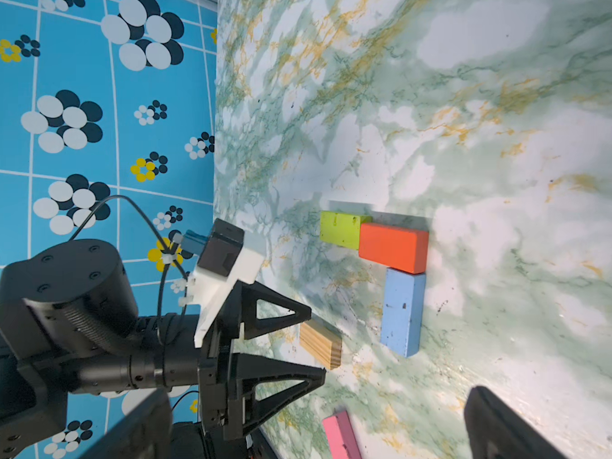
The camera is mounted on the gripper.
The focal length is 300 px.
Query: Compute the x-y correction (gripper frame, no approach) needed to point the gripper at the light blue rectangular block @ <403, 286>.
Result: 0.067 meters to the right, 0.045 meters down.
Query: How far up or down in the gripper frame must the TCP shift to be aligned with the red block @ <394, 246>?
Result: 0.023 meters down.
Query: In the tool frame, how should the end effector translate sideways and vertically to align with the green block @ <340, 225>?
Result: 0.026 meters to the right, 0.031 meters down.
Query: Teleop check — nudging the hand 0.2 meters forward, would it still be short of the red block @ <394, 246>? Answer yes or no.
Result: No.
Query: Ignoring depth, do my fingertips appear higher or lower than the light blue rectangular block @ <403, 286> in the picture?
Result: Lower.
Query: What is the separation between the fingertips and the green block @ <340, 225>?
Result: 0.192 meters.
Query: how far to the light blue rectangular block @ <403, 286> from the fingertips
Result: 0.146 meters.
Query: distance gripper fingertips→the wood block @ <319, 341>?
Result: 0.219 meters.
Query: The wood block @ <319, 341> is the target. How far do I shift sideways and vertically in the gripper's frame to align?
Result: 0.007 meters to the right, 0.142 meters down.
